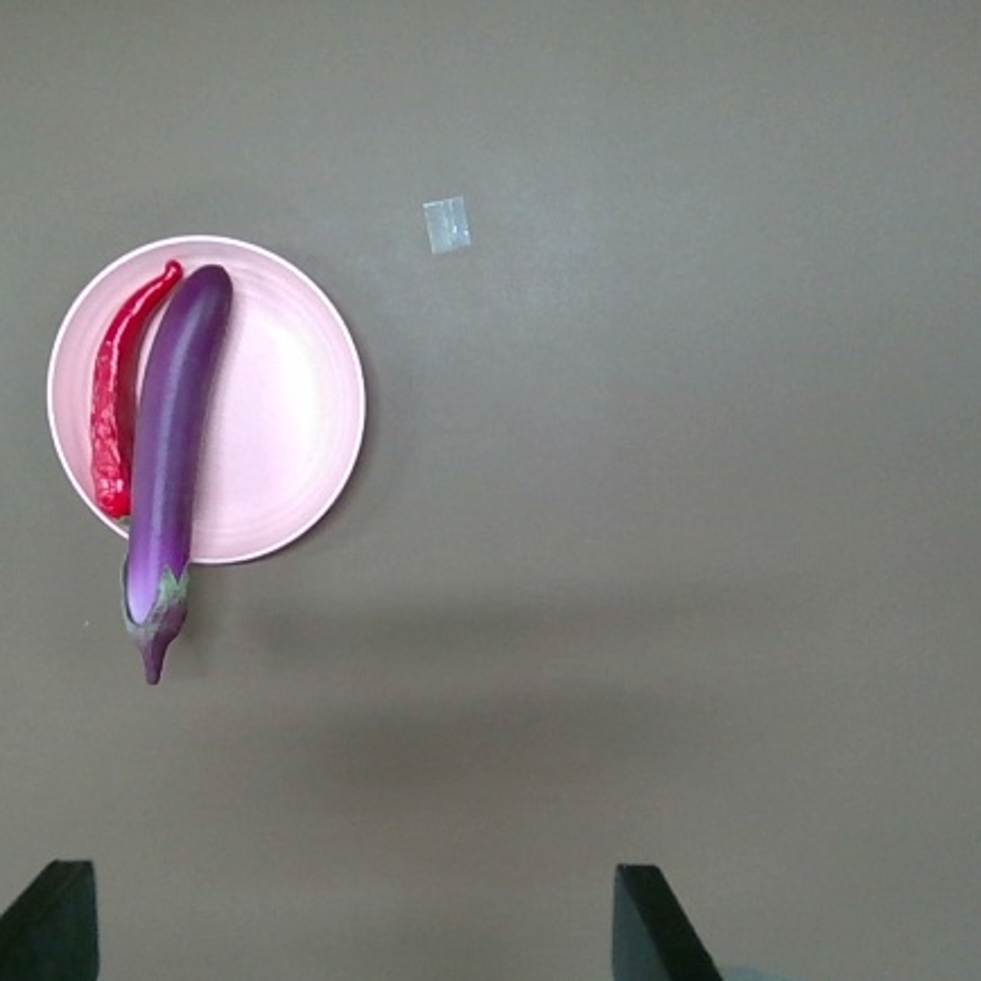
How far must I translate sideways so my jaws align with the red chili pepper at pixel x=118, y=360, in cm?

17.1 cm left

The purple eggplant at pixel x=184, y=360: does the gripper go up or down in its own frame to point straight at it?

up

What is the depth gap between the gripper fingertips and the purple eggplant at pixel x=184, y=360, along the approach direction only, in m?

approximately 0.362 m

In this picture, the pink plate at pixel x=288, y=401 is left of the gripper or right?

left

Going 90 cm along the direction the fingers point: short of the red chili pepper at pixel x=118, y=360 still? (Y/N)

N

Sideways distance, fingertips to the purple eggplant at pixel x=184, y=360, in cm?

12.5 cm left

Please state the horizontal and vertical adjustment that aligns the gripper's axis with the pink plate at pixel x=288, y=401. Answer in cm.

6.9 cm left; 12.3 cm up

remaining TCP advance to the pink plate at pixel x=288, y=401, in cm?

approximately 39.7 cm

